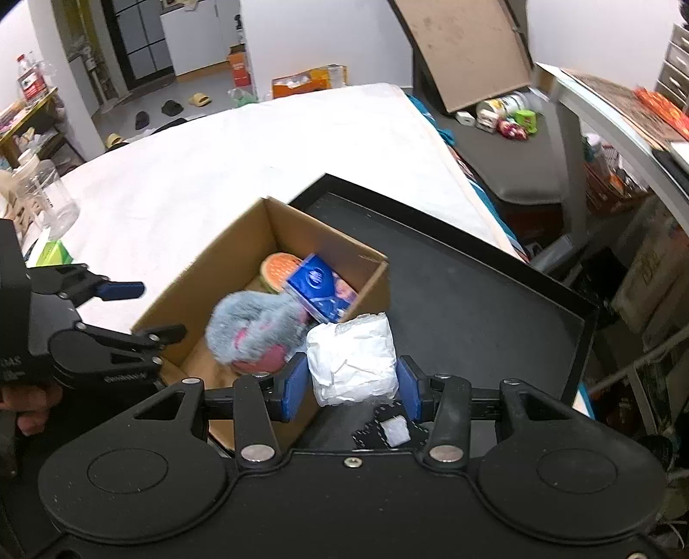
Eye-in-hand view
The real-world distance between point (308, 71) and the shallow black tray at (495, 297) is approximately 144.1 centimeters.
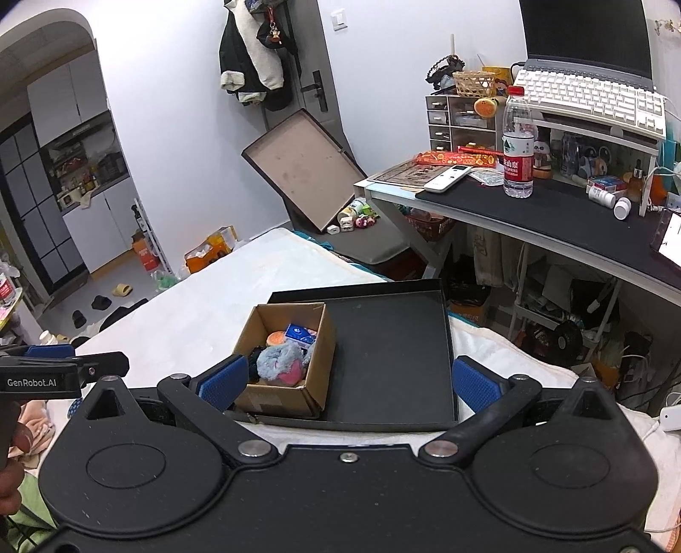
The real-world distance between the box at (285, 400) and point (126, 105) is approximately 177.8 centimeters.
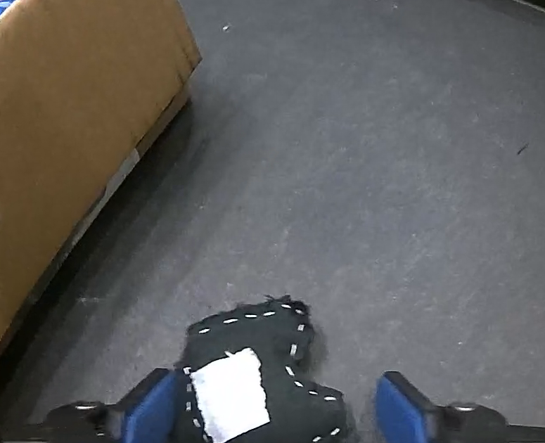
The real-world distance between the black tray at (439, 129) and point (461, 238) is approximately 4.8 centimeters.
